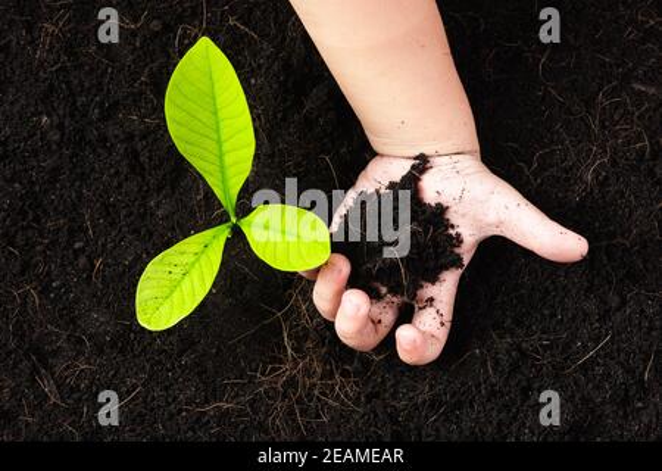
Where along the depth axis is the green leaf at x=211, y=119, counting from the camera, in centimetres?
56.2 centimetres
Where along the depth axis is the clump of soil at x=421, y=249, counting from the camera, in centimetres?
57.5 centimetres
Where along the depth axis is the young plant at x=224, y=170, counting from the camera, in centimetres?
57.2 centimetres
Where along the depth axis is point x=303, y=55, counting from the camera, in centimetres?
61.8 centimetres
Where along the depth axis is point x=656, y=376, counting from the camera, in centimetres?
59.8 centimetres
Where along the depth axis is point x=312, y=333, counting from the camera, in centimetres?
60.9 centimetres
